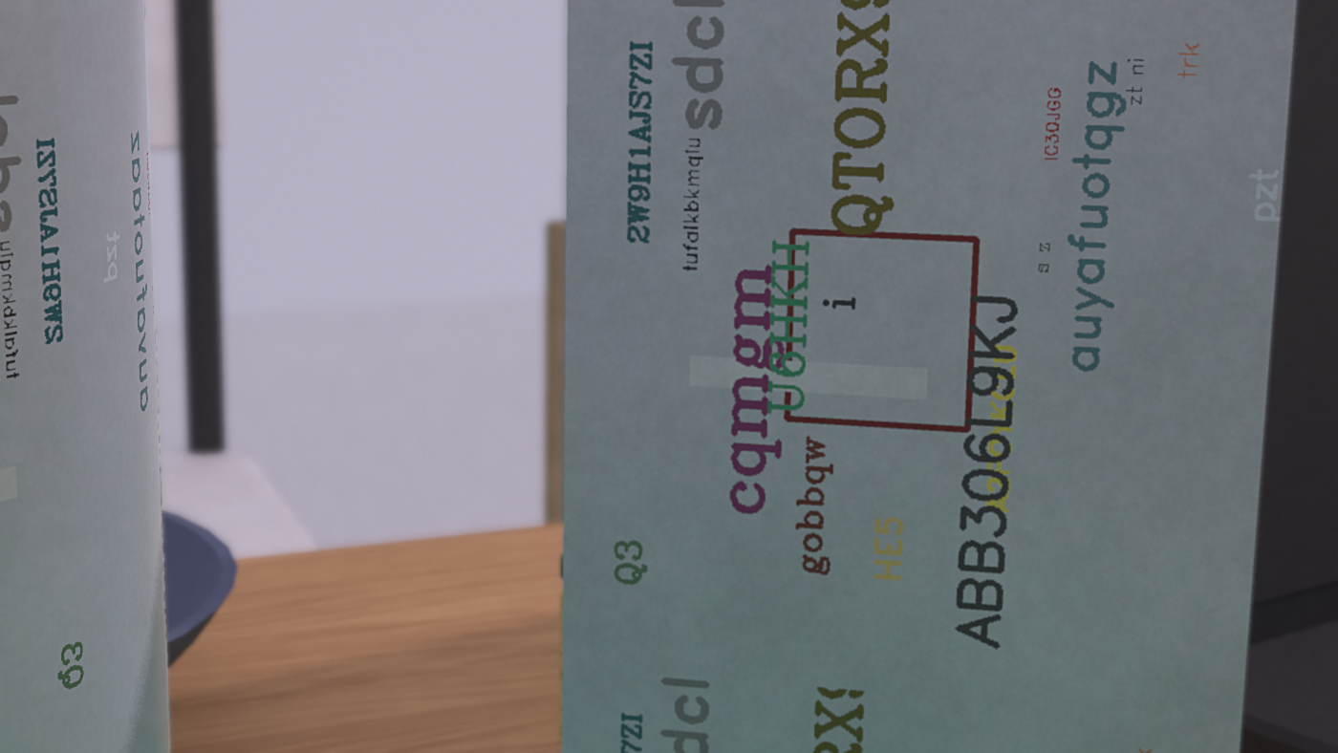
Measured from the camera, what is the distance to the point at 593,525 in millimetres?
301

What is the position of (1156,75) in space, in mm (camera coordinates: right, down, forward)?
(64, -40, 273)

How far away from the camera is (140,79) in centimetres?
22.6

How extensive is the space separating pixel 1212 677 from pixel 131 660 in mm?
147

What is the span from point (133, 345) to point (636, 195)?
8.7 cm

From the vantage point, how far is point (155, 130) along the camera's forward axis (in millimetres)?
1483

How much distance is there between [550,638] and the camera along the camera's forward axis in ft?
1.512

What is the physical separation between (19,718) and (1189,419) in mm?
156

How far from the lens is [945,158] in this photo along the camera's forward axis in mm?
281

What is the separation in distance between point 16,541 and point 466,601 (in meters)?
0.280

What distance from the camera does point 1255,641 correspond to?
0.428 meters

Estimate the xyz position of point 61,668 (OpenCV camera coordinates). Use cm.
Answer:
(-6.3, 3.0, 21.6)

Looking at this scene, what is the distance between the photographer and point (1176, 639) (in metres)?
0.287

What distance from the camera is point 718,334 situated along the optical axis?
11.49 inches

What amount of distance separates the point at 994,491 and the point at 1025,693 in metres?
0.030

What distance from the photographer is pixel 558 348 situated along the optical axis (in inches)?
81.26

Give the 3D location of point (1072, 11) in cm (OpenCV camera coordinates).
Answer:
(5.3, -4.8, 27.4)

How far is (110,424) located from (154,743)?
0.040 metres
